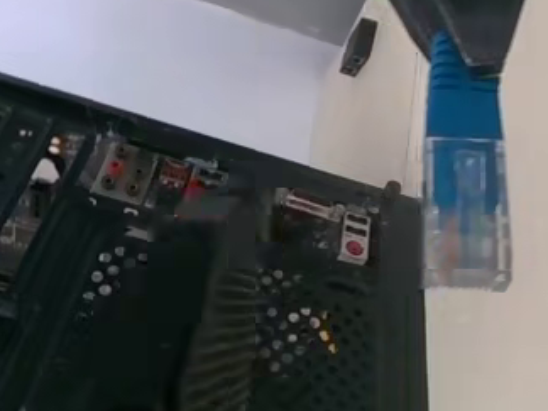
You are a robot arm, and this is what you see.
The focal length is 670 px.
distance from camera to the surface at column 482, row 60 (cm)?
roughly 8.9 cm
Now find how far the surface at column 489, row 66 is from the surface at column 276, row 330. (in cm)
roughly 24.1 cm
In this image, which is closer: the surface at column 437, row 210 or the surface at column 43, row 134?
the surface at column 437, row 210
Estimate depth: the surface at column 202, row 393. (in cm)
roughly 7.4 cm
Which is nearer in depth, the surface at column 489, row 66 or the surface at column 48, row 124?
the surface at column 489, row 66
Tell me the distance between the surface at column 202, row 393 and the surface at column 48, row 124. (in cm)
roughly 30.9 cm
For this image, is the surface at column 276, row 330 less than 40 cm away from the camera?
yes
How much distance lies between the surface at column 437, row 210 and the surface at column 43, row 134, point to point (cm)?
roughly 30.2 cm
